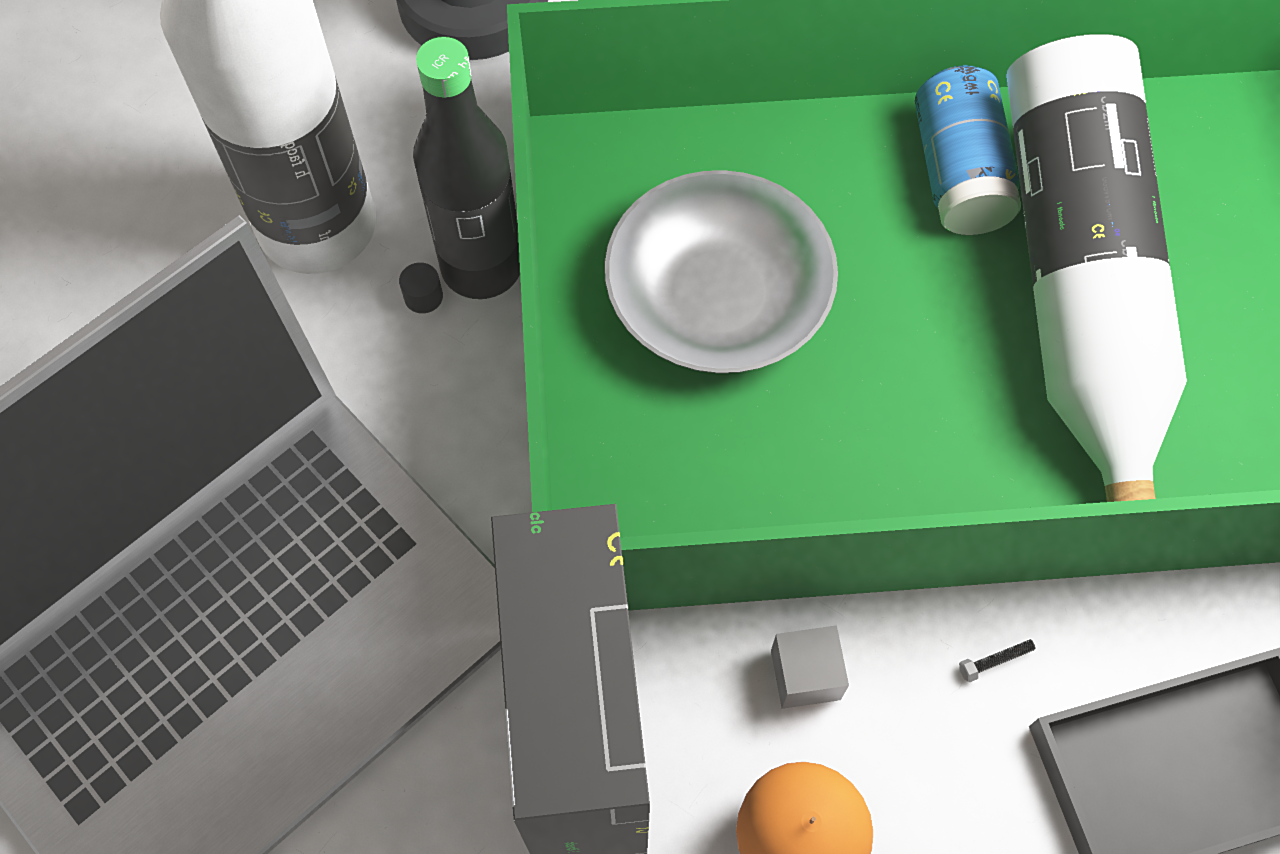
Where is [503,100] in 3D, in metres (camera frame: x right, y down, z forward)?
(-0.104, -0.250, 1.098)

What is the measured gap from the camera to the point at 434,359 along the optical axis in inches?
39.65

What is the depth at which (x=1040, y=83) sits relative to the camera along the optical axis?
3.153 ft

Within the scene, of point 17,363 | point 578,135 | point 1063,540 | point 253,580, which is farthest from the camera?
point 578,135

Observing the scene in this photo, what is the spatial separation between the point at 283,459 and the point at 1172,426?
0.605 m

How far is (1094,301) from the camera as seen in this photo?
3.018ft

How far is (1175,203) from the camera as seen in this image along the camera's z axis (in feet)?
3.472

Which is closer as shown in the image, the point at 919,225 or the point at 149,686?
the point at 149,686

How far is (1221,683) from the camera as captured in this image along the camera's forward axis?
0.911m

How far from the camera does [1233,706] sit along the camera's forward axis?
0.905m

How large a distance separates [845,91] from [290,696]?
1.961 feet

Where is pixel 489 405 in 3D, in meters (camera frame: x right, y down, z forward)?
(-0.104, -0.015, 0.993)

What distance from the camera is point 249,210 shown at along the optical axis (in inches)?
38.51

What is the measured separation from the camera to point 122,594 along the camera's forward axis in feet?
3.028

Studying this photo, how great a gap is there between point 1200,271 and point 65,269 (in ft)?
2.687

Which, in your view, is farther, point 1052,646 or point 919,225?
point 919,225

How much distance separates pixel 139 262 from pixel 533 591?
19.45 inches

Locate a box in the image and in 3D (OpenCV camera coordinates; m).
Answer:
[570,683], at (-0.033, 0.124, 0.691)

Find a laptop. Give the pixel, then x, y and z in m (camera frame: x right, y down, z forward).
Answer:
(210, 576), at (-0.278, 0.097, 0.929)
